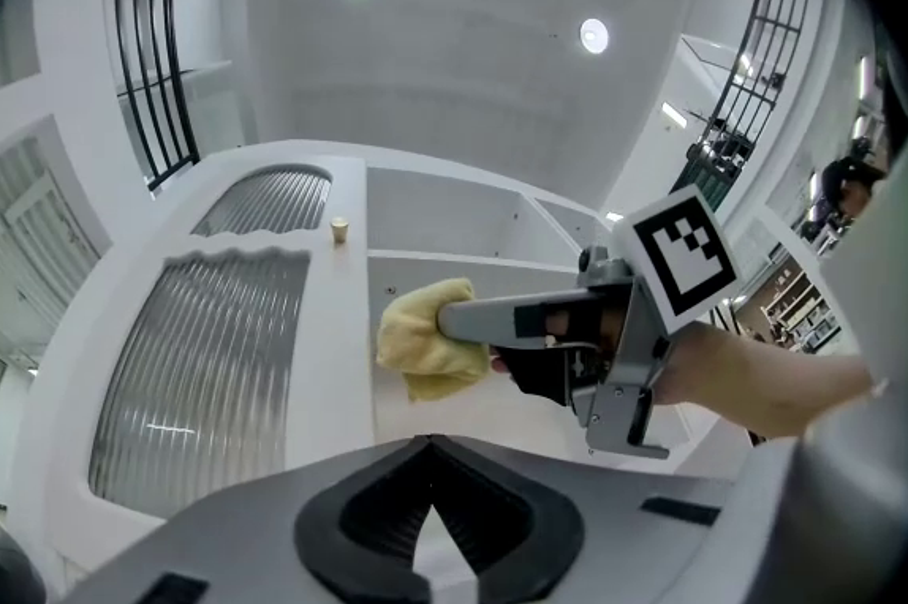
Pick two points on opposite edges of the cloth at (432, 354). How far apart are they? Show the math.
True span ~ 8.7 cm
Edges: (416, 289), (443, 397)
Apparent span = sqrt((443 - 416)**2 + (397 - 289)**2) = 111 px
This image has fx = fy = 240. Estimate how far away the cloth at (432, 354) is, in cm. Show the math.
Depth = focal length * true span / apparent span = 240 * 8.7 / 111 = 18.8 cm
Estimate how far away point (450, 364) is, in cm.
16.7
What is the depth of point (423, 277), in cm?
31.1
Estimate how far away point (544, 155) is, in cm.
332.0
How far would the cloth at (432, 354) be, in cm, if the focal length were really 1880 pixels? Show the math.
Depth = focal length * true span / apparent span = 1880 * 8.7 / 111 = 147.4 cm
